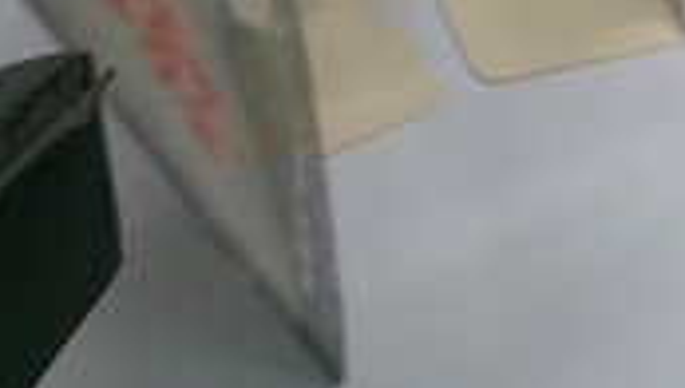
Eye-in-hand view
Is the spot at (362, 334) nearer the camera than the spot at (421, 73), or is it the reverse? The spot at (362, 334)
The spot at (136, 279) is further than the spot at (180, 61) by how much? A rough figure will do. About 11 cm
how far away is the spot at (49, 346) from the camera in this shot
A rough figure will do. About 8 cm
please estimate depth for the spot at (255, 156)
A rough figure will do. About 20 cm
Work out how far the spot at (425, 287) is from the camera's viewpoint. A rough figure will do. About 26 cm
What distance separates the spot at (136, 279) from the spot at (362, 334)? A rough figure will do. About 7 cm
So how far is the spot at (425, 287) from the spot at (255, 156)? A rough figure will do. About 8 cm
